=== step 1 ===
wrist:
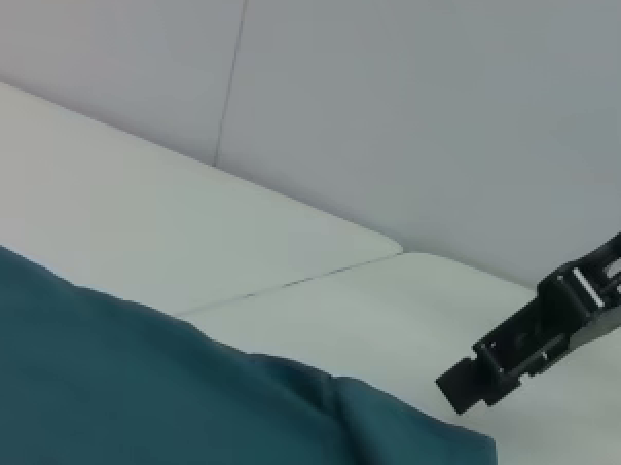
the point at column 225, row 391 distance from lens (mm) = 566
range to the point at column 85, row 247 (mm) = 733
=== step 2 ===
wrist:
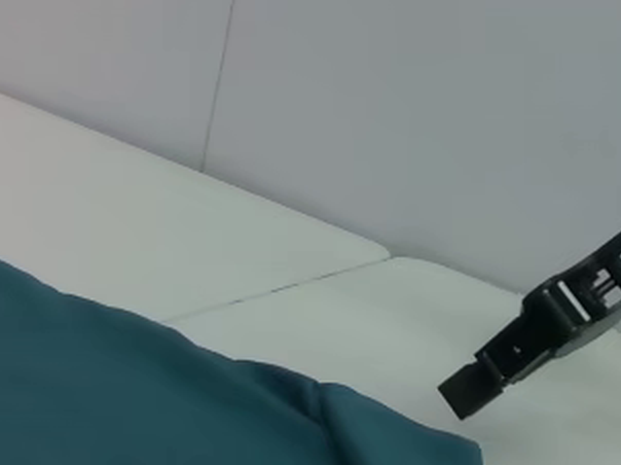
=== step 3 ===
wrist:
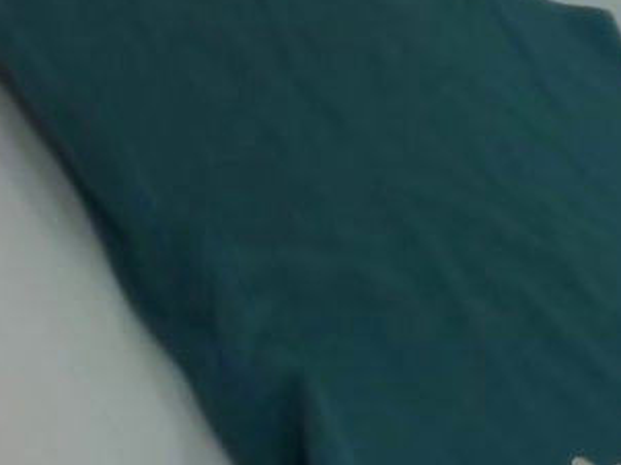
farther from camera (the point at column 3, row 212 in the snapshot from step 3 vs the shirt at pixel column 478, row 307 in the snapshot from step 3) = shirt at pixel column 478, row 307 in the snapshot from step 3
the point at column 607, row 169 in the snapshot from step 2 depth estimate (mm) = 835
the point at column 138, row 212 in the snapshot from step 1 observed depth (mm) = 828
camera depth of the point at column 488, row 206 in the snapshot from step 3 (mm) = 514
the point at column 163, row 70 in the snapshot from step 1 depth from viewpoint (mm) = 1015
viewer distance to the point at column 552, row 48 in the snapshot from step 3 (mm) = 768
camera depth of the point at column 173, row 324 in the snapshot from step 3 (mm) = 318
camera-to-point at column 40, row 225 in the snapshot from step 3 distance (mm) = 324
